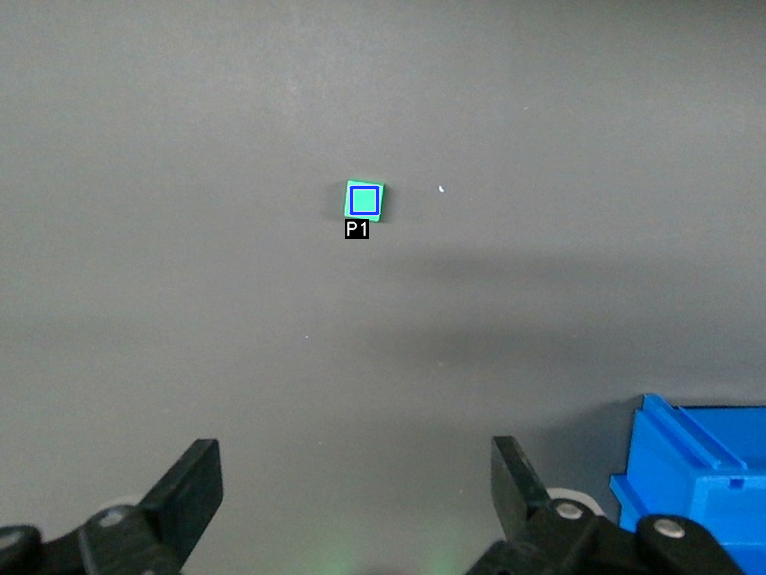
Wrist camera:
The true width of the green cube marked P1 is 38mm.
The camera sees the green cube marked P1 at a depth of 470mm.
